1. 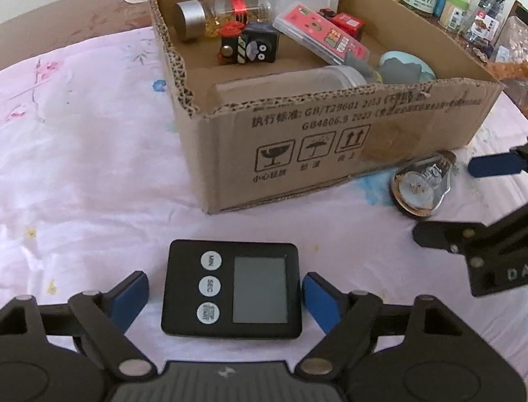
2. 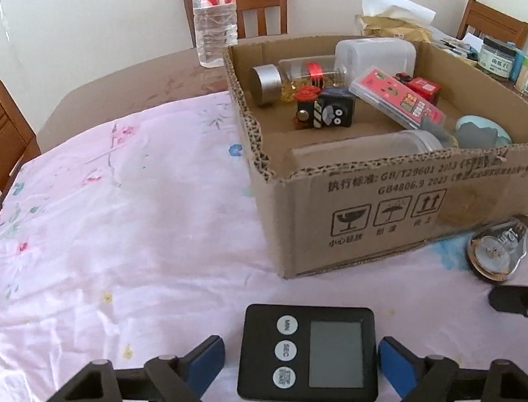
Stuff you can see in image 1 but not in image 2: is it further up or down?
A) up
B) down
B) down
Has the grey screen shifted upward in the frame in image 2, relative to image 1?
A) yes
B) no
B) no
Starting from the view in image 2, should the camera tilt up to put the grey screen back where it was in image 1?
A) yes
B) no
B) no
